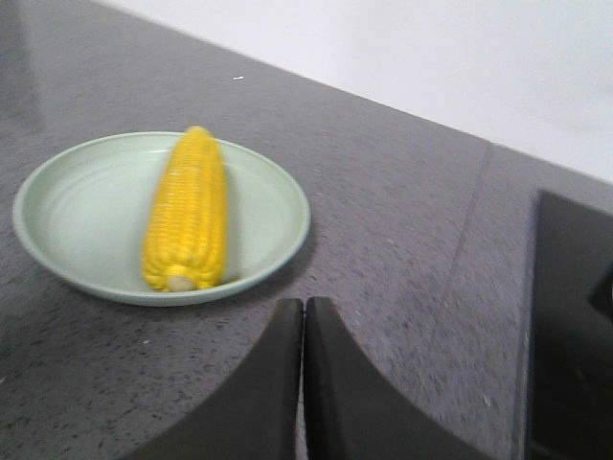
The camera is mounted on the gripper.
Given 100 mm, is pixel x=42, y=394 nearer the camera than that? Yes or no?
No.
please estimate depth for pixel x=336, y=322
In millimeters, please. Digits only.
102
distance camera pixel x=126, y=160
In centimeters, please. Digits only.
37
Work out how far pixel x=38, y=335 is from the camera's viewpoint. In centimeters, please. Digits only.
24
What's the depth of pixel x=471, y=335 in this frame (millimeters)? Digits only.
300
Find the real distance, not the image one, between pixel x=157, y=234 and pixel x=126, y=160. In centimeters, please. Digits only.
11
